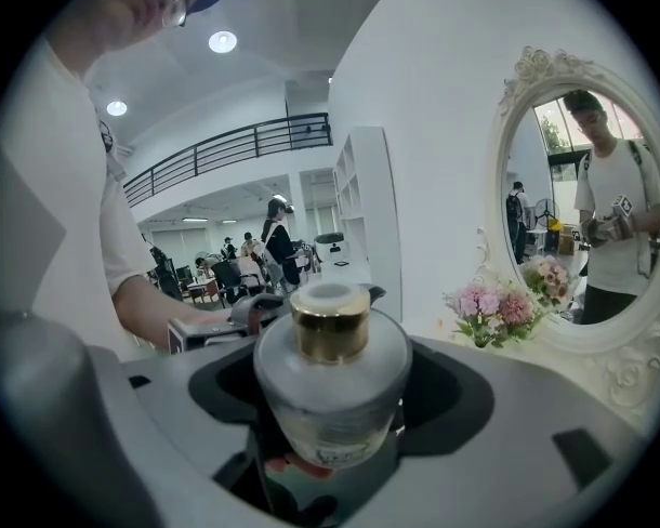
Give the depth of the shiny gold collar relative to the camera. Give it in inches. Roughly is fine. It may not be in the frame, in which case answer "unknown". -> Roughly 3 inches.
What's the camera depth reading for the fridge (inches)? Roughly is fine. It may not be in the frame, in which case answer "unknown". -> unknown
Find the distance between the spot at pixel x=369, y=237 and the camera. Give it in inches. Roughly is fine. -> The spot at pixel x=369, y=237 sits about 43 inches away.
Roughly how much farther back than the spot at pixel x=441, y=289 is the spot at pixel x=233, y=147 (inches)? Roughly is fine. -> Looks like 79 inches.
